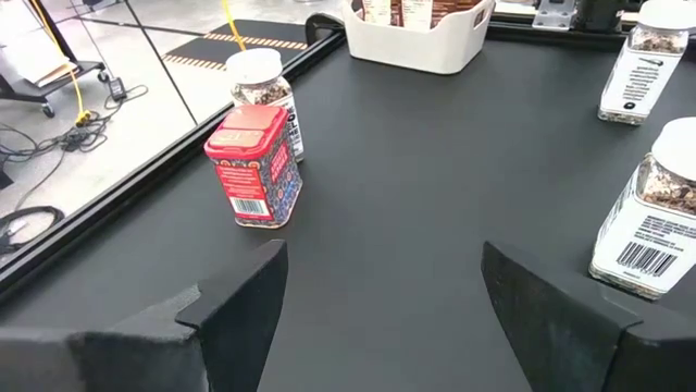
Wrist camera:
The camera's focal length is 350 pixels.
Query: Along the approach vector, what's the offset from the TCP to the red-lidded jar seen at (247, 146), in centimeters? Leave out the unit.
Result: 15
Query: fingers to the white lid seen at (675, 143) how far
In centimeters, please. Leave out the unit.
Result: 18
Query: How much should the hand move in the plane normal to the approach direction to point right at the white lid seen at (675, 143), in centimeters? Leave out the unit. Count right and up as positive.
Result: [16, 2]
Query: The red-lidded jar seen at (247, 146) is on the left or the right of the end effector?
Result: left
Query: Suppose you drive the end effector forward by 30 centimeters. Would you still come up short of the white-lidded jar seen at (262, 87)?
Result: no
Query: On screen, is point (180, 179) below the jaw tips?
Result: no
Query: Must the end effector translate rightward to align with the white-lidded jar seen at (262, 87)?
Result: no
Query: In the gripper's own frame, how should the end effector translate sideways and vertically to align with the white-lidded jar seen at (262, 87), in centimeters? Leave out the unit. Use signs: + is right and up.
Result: [-8, 4]
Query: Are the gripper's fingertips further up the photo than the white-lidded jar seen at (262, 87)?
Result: no
